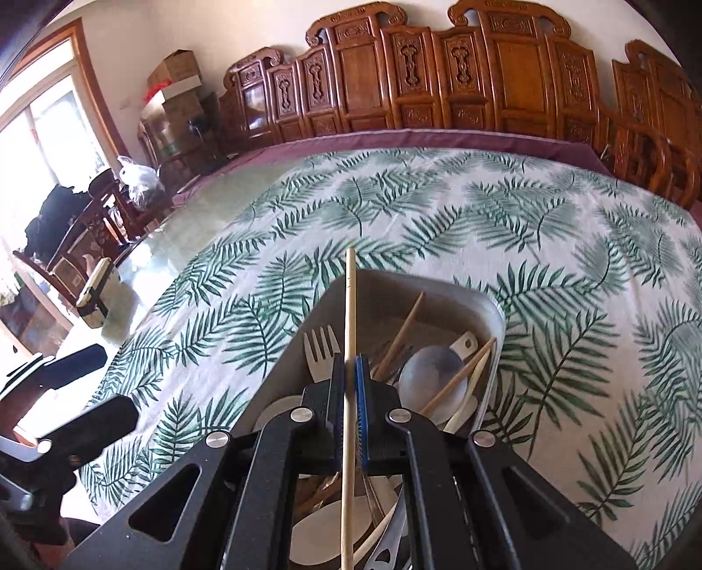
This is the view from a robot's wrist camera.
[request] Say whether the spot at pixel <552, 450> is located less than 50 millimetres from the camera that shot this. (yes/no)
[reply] no
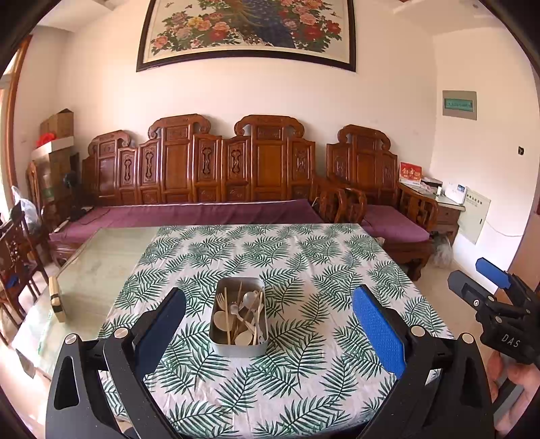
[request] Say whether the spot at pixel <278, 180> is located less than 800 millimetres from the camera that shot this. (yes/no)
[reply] no
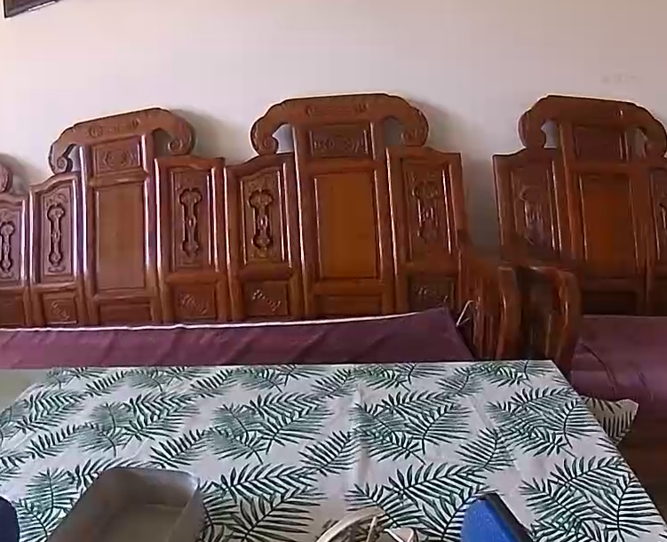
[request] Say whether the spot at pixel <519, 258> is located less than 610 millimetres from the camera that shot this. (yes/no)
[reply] no
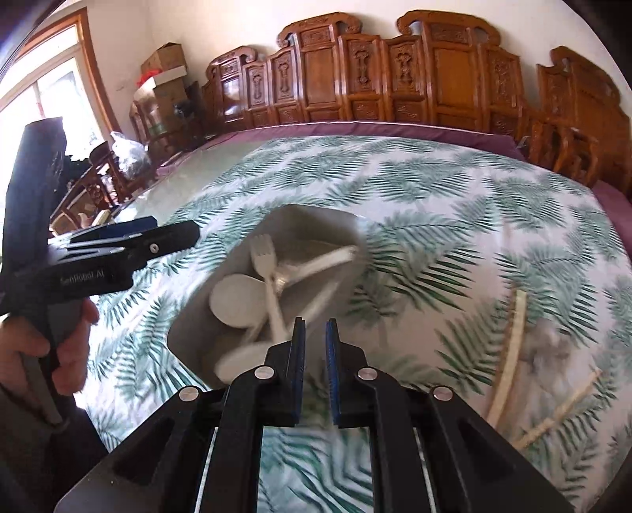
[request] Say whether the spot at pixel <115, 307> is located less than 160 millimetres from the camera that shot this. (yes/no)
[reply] no
